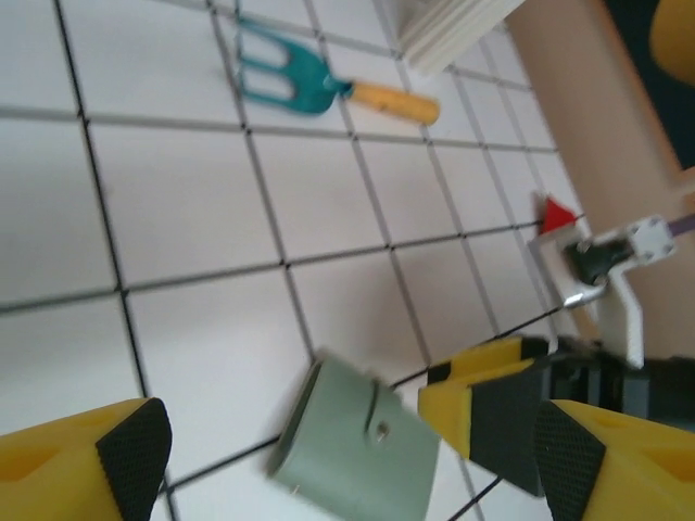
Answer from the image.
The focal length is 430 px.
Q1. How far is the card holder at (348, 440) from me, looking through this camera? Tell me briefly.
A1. Roughly 25.4 centimetres.

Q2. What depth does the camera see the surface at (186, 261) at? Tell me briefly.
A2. The depth is 24.5 centimetres.

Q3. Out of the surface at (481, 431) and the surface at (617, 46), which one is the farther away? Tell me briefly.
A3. The farther one is the surface at (617, 46).

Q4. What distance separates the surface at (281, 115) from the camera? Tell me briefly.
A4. It's 32.3 centimetres away.

